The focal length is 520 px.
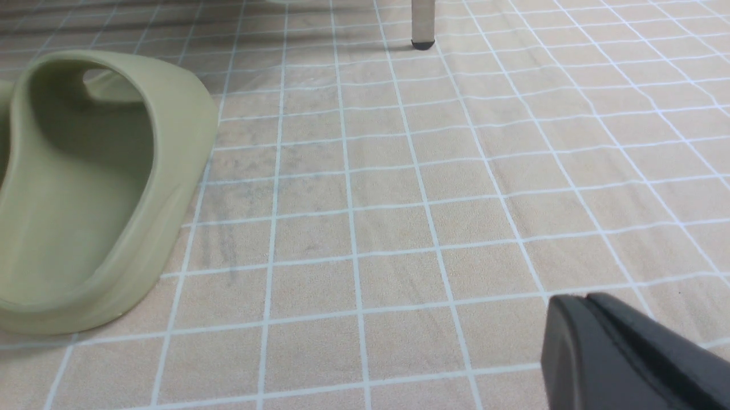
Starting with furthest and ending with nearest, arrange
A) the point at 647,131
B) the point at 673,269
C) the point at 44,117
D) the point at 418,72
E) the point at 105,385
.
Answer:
the point at 418,72, the point at 647,131, the point at 44,117, the point at 673,269, the point at 105,385

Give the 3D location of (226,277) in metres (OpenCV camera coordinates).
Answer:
(-0.083, 0.035, 0.287)

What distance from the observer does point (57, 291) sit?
0.261 meters

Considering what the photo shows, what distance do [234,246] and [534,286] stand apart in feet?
0.560

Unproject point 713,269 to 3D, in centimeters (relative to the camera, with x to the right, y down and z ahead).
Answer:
(18.1, 3.0, 27.9)

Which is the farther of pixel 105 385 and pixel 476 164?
pixel 476 164

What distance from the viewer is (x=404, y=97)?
41.9 cm

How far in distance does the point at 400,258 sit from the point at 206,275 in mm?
109

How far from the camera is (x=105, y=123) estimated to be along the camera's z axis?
1.209 feet

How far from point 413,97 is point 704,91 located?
0.750ft

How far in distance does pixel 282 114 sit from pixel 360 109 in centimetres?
6.2

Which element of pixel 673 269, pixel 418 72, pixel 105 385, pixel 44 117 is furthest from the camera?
pixel 418 72

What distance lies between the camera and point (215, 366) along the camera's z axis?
0.807 ft

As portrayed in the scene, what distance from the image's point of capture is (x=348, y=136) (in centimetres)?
38.2

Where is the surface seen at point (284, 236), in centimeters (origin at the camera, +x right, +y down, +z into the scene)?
(-5.5, 1.3, 30.8)

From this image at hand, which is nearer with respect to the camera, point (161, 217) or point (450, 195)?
point (161, 217)

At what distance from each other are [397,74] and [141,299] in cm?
27.8

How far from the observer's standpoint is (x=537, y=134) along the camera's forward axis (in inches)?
14.73

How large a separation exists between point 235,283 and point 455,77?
26.2 centimetres

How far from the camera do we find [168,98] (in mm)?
327

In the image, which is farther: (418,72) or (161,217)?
(418,72)

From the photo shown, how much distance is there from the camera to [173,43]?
0.506 metres

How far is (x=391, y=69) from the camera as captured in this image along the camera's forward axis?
45.4cm
